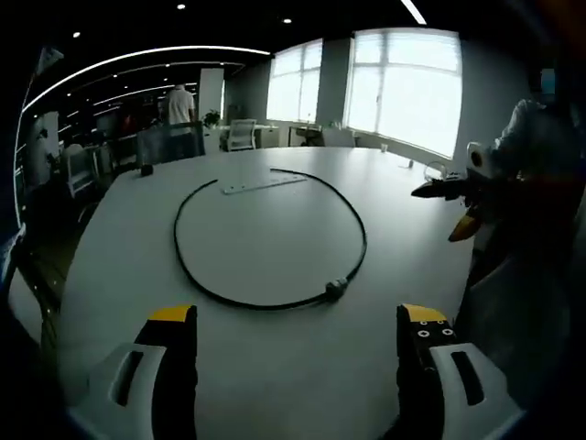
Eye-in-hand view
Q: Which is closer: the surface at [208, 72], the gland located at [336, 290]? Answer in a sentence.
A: The nearer to the camera, of the surface at [208, 72] and the gland located at [336, 290], is the gland located at [336, 290].
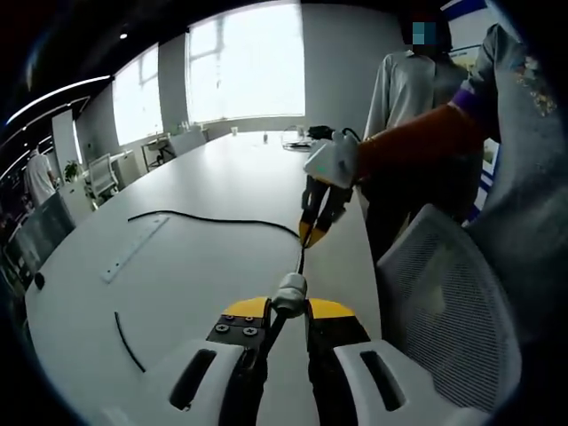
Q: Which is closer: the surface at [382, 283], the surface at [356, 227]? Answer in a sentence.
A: The nearer to the camera, of the surface at [382, 283] and the surface at [356, 227], is the surface at [382, 283].
